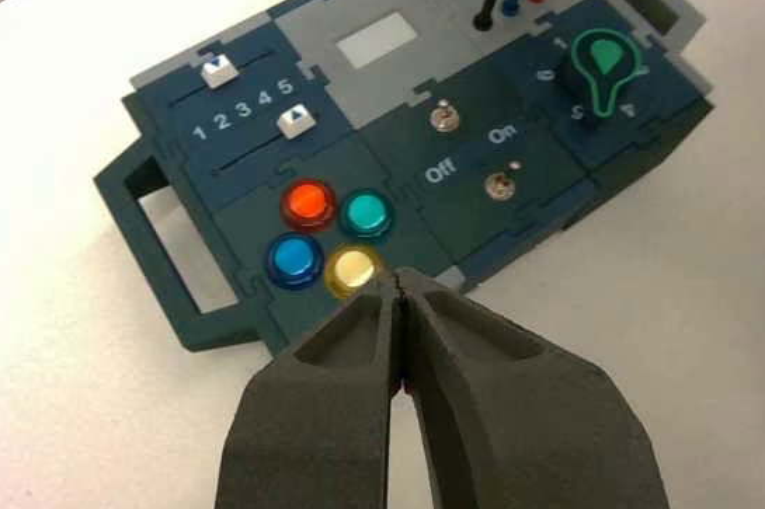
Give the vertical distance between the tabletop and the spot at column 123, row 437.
0.0 cm
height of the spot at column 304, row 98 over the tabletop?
8.0 cm
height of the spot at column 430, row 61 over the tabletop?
7.9 cm
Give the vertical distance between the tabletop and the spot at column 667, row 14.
8.0 cm
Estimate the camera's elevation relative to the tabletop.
40.1 cm
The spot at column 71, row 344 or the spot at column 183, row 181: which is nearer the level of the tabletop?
The spot at column 71, row 344
